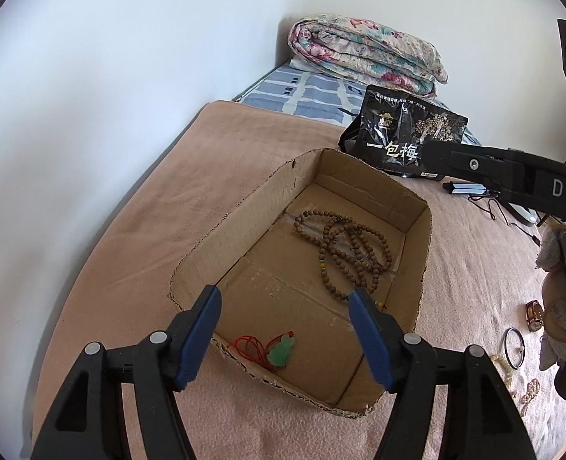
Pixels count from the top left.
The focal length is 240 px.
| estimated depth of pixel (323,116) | 21.6 inches. |
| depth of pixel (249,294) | 8.6 inches. |
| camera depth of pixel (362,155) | 14.6 inches. |
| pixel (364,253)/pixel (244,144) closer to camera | Pixel (364,253). |
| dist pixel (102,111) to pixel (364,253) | 14.2 inches. |
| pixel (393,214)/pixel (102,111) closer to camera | Pixel (102,111). |
